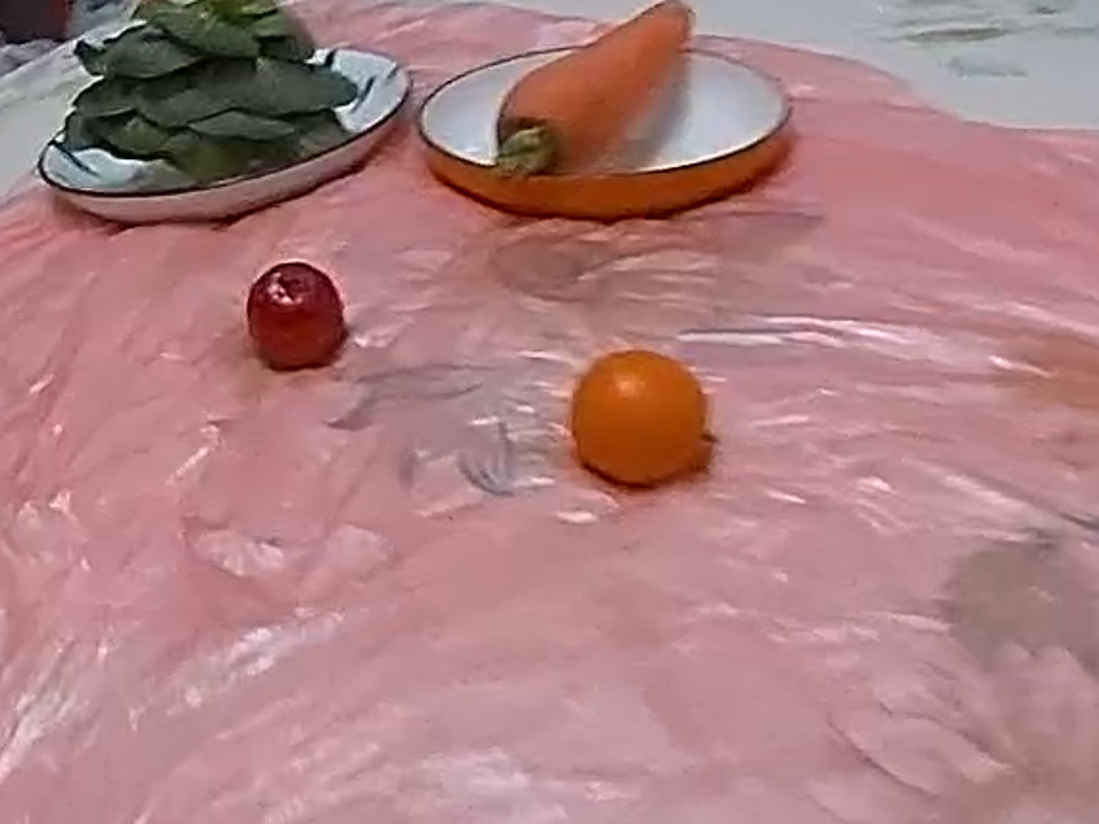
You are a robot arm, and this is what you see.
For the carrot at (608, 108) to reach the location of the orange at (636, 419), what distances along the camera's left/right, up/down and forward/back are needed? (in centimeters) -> right: 0.7, down: 15.0, back: 14.7
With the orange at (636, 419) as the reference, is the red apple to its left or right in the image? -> left
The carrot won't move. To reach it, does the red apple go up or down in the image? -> up
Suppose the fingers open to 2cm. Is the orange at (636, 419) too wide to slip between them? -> Yes
